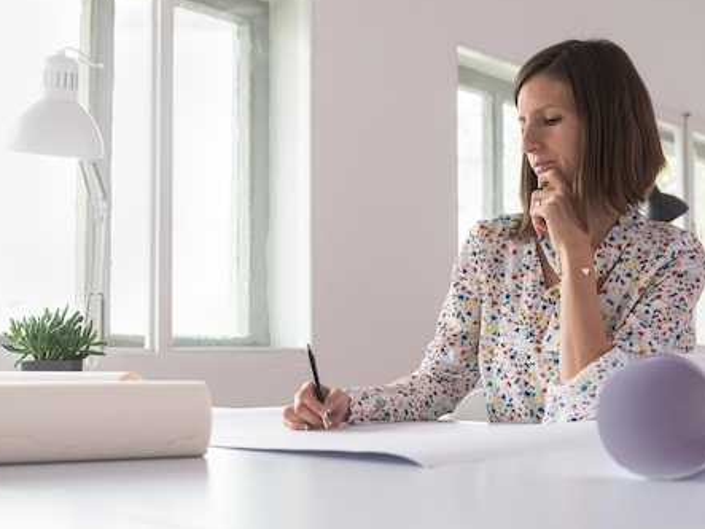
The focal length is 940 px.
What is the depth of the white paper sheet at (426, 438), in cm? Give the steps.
Edges: (211, 423), (595, 443)
Real size ≈ 34.6 cm
Apparent size = √((595 - 211)² + (443 - 423)²) = 385 px
Distance = focal length × real size / apparent size = 940 × 34.6 / 385 = 84.5 cm
